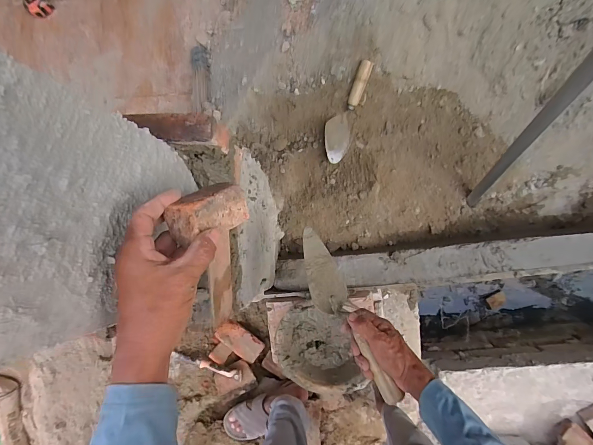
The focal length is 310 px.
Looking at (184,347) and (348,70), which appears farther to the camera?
(184,347)

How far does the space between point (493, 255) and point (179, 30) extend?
1345mm

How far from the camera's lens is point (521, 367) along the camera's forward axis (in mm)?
1132

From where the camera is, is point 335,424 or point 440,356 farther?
point 440,356

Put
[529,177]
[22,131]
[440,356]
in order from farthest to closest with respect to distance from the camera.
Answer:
[440,356]
[529,177]
[22,131]

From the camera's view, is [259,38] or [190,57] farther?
[190,57]

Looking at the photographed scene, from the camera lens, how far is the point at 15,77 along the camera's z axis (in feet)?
0.745

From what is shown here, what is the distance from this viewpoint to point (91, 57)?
4.090ft

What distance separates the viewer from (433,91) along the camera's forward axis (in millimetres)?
944

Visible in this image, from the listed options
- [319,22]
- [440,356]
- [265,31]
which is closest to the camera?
[319,22]

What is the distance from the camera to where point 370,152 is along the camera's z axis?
0.938m

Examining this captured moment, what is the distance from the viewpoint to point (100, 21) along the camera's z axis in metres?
1.253

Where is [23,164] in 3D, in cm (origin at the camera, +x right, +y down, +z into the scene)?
(-19.4, -4.2, 22.4)

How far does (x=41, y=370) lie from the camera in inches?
50.16

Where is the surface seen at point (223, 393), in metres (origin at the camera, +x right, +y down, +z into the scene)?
(-0.241, 0.567, 1.045)

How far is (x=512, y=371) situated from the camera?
1.133 meters

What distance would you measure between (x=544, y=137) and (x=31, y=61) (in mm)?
1872

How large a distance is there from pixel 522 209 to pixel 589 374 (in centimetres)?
63.9

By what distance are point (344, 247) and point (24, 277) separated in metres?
0.926

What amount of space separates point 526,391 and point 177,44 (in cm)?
181.0

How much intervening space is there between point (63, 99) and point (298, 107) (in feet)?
2.503

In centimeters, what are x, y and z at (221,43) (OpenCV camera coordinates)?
(-27.2, -64.7, 113.4)

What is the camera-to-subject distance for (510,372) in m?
1.135
